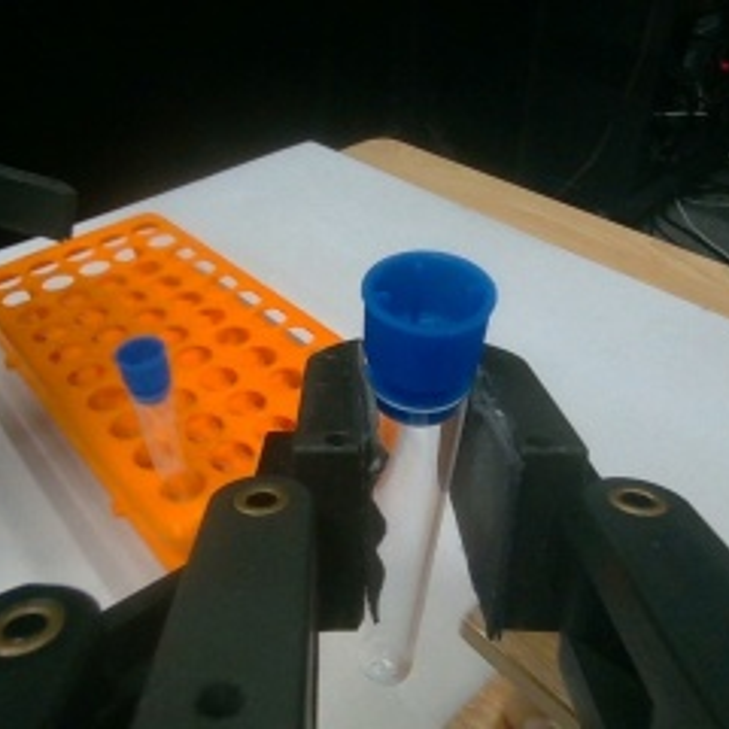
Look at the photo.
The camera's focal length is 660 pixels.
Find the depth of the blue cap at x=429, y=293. about 7.7 centimetres
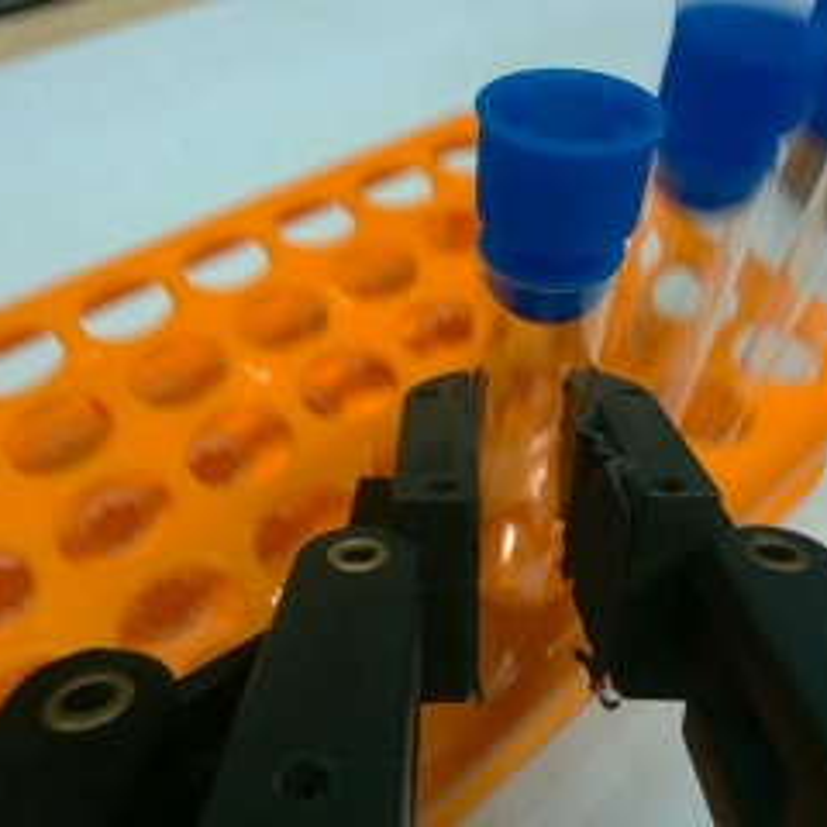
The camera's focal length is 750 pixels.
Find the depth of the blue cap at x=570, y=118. about 5.9 centimetres
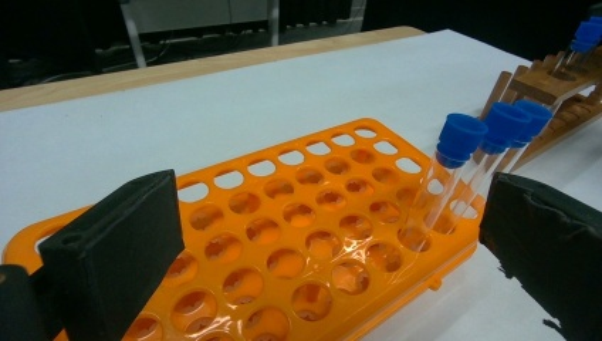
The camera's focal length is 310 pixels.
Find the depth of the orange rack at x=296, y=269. about 15.1 centimetres
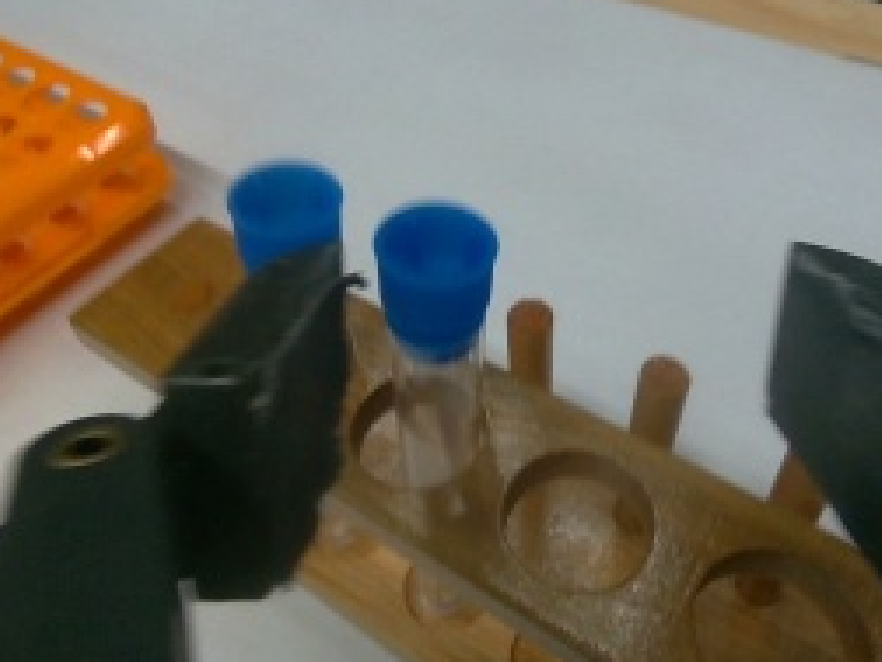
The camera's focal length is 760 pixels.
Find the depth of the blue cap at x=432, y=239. about 10.3 centimetres
